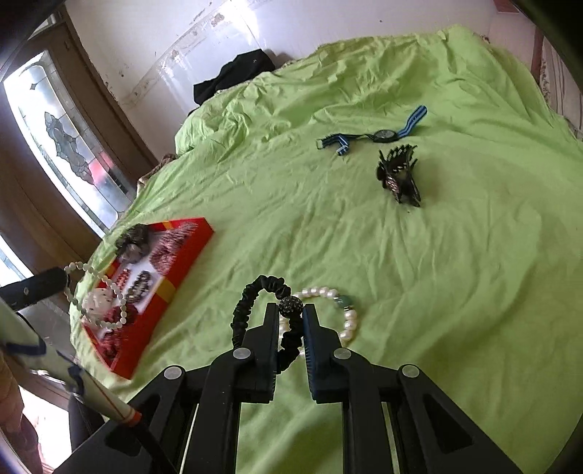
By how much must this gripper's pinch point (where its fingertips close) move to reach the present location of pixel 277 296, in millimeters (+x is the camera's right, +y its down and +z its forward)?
(-7, -10, 1)

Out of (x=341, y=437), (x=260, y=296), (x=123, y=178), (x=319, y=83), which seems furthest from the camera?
(x=123, y=178)

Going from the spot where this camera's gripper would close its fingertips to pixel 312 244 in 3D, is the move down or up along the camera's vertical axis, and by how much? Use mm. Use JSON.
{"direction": "up", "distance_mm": 43}

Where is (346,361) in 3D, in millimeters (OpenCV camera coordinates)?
(22, 41, 73)

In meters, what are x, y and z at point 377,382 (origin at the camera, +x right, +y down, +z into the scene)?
(0.031, 0.046, 0.064)

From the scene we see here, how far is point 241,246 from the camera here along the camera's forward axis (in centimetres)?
27.6

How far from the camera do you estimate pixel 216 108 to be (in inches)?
22.66

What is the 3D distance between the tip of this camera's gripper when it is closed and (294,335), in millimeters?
21

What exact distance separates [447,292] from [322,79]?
479 millimetres

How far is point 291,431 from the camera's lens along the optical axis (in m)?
0.115

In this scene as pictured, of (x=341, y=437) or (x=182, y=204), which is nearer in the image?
(x=341, y=437)

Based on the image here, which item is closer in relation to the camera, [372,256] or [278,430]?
[278,430]

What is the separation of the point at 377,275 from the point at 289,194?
0.597 feet

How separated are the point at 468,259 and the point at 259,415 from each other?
208 millimetres

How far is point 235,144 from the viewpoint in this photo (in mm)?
550

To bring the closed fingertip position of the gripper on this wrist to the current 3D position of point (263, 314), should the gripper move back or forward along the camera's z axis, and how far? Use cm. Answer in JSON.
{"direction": "forward", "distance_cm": 7.2}

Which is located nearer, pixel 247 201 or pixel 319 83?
pixel 247 201

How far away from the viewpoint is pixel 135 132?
3.203 feet

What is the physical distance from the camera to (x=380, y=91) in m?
0.330

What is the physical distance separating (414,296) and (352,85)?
1.452 ft

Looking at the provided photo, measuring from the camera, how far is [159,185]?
0.630 metres

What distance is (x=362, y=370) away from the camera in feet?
0.221

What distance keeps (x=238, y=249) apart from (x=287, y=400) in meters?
0.188

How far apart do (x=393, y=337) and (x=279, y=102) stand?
1.764ft

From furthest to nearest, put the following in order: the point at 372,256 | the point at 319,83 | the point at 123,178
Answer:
the point at 123,178 > the point at 319,83 > the point at 372,256

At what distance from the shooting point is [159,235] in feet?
1.324

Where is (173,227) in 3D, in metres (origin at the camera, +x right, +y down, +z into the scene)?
(-0.211, -0.043, 0.374)
